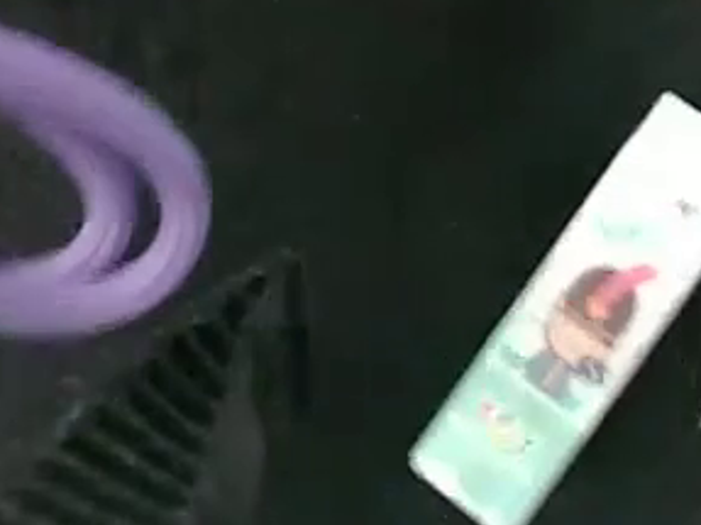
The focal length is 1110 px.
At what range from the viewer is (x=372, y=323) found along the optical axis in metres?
0.17

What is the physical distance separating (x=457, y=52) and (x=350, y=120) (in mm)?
20

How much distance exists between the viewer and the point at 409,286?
16.7 centimetres

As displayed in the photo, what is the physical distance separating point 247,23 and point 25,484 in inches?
3.63

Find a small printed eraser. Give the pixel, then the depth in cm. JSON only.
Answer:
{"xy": [592, 313], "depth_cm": 14.6}

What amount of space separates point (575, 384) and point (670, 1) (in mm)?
56

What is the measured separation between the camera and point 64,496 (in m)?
0.10

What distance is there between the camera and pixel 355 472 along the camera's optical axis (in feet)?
0.56

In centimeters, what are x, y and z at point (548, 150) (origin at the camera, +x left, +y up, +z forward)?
(-2.9, 1.6, 16.0)

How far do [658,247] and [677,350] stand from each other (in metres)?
0.02

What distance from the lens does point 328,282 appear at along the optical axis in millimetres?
172

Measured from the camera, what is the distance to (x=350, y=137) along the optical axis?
170 mm

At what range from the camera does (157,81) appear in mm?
181

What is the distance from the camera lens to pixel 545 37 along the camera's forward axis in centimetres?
16.0

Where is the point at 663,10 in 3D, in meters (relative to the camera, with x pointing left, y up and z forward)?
(-0.045, 0.036, 0.155)
